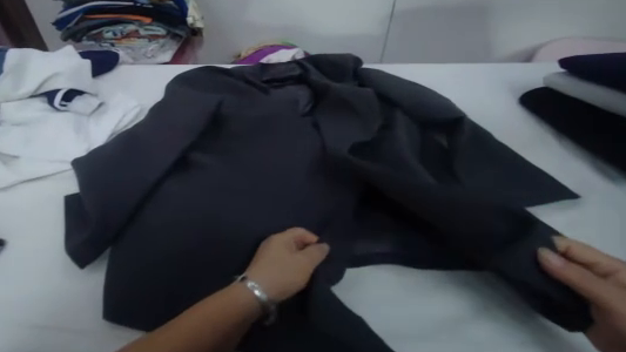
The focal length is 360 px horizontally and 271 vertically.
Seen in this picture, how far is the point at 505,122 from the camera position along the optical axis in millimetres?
755

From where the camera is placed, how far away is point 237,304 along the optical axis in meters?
0.373

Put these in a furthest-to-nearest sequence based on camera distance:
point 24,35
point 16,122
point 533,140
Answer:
1. point 24,35
2. point 533,140
3. point 16,122

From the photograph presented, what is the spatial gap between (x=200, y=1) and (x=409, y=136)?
3.907ft

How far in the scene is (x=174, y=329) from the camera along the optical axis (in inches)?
13.83

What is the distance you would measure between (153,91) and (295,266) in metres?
0.622

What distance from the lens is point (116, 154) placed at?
530 mm

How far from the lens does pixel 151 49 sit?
1.078m

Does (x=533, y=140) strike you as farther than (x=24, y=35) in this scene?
No

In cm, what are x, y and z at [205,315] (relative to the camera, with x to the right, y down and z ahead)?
(-10.1, 16.1, 36.2)

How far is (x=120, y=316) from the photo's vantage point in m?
0.412

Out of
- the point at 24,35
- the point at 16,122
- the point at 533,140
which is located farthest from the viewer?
the point at 24,35

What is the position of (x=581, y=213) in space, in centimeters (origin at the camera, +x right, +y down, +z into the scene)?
(34.8, 5.3, 61.8)

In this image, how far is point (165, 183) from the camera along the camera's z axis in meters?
0.500

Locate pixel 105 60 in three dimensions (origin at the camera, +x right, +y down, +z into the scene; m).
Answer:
(-0.537, -0.390, 0.810)

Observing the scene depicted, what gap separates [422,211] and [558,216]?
215 mm

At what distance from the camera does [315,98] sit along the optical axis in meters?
0.753

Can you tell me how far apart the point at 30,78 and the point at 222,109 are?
1.248 ft

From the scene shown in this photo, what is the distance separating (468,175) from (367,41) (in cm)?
121.0

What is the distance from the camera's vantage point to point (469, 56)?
168.7 centimetres

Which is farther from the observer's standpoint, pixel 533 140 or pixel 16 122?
pixel 533 140

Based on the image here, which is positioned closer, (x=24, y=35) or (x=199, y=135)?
(x=199, y=135)

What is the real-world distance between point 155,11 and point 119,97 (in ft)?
1.861
